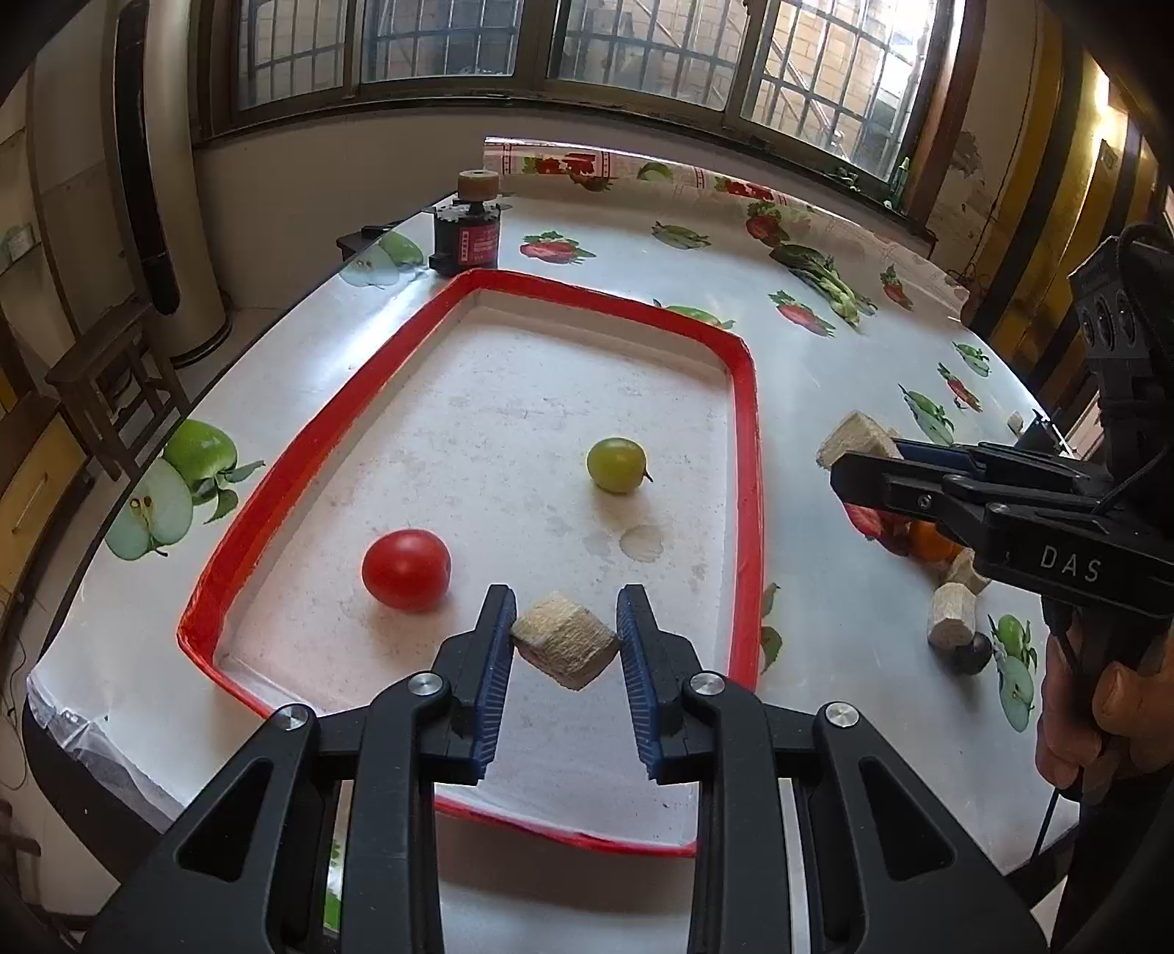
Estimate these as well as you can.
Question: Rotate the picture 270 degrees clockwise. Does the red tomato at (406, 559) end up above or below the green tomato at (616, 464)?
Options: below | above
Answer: below

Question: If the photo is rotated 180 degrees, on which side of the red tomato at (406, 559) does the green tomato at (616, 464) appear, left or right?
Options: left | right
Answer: left

